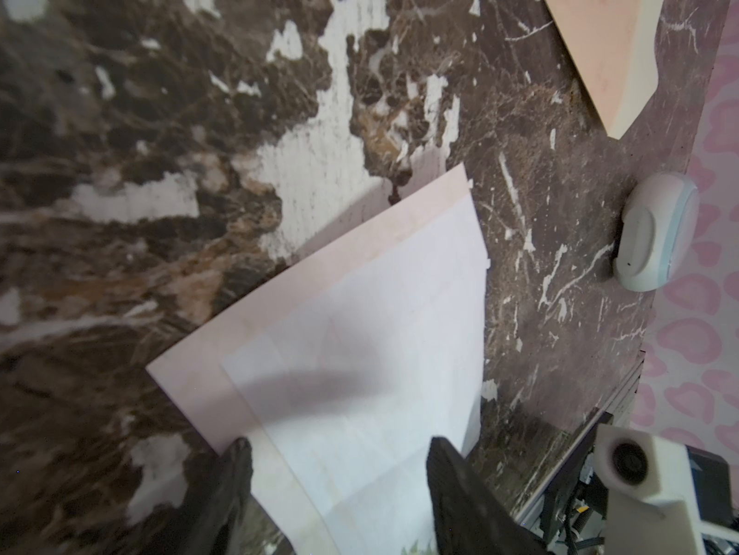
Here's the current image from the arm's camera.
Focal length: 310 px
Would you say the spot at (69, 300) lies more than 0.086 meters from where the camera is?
No.
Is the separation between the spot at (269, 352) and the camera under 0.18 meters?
Yes.
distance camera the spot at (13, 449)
The spot at (13, 449) sits about 0.056 meters away.
